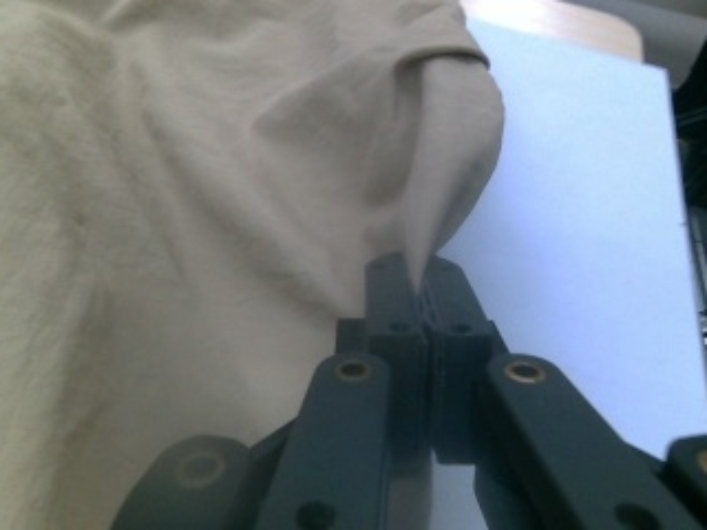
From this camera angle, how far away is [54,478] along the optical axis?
0.392ft

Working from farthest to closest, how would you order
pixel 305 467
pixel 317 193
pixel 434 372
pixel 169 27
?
pixel 169 27
pixel 317 193
pixel 434 372
pixel 305 467

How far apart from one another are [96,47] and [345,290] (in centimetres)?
17.6

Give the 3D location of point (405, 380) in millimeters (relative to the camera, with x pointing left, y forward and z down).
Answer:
(-9, 79, 19)

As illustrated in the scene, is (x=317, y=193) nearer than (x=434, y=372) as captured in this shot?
No

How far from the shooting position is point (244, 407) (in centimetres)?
13.9

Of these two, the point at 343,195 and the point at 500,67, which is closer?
the point at 343,195

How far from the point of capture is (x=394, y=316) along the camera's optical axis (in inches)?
3.32

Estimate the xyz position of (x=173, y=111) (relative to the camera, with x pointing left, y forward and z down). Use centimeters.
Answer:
(7.8, 20.9, -6.6)

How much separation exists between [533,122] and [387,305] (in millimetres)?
190

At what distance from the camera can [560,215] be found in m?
0.21

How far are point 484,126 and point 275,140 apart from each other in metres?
0.10

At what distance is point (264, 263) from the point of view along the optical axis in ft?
0.57

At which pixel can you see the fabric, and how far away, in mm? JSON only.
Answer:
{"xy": [118, 221], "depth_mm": 181}

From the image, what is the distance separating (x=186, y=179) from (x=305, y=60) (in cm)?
8.7

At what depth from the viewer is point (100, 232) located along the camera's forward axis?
0.18m

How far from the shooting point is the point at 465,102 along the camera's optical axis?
0.14 meters

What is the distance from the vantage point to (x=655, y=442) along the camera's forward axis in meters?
0.16
